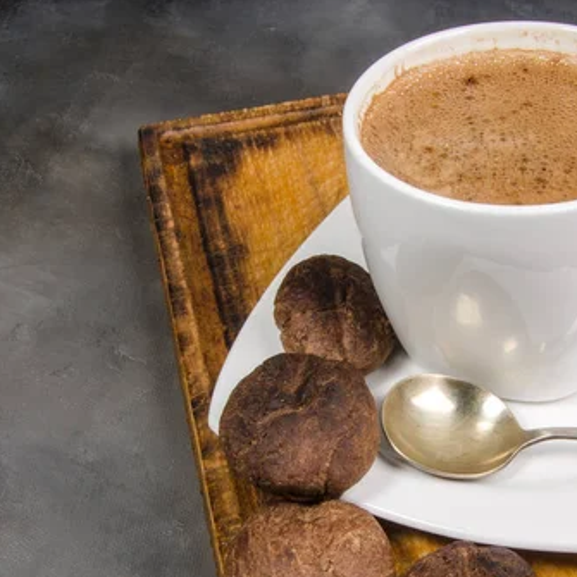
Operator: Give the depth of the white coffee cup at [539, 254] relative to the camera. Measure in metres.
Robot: The depth is 0.394 m.
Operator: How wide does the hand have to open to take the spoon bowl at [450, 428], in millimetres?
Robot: It measures about 24 mm.
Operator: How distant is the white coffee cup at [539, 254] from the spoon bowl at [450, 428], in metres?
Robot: I get 0.053 m.
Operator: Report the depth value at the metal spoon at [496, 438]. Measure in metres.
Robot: 0.419 m.
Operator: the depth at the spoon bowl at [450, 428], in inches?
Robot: Looks like 16.6 in.
